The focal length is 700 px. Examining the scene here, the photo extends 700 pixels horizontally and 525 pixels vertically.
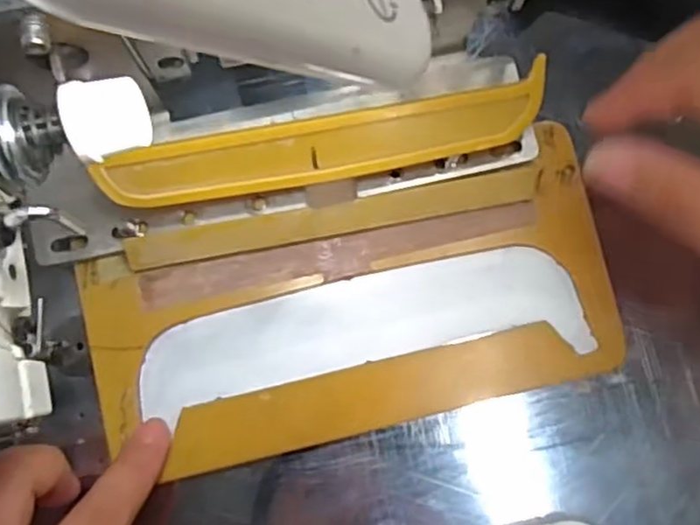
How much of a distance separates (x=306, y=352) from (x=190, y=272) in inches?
2.46

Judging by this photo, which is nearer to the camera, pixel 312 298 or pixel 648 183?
pixel 648 183

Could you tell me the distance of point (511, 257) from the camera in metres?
0.313

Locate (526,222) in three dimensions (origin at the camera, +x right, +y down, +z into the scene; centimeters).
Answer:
(8.0, -1.8, 31.4)

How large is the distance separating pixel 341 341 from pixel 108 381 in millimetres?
99

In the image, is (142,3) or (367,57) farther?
(367,57)

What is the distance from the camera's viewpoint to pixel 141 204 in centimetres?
28.1

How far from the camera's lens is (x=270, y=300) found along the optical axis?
0.311 meters

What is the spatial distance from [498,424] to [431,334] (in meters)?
0.049

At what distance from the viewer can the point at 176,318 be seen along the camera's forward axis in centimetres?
31.0

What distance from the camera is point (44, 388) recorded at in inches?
8.68

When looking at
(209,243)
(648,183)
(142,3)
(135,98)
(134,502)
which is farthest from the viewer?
(209,243)

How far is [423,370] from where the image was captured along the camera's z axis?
30.8 centimetres

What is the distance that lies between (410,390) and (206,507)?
11.6cm

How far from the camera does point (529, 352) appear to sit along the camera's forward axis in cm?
30.7

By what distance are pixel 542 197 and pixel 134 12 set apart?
0.806 ft

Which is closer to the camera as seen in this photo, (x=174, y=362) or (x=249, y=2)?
(x=249, y=2)

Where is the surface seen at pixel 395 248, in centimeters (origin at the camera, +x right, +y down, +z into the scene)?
(2.1, -0.6, 31.3)

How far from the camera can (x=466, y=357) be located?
0.309 m

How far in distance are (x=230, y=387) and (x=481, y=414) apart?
0.361ft

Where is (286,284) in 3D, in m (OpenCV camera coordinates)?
(-0.028, 0.010, 0.311)

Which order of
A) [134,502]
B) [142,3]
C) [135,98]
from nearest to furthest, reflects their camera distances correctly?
[142,3] → [135,98] → [134,502]

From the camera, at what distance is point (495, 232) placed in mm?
315
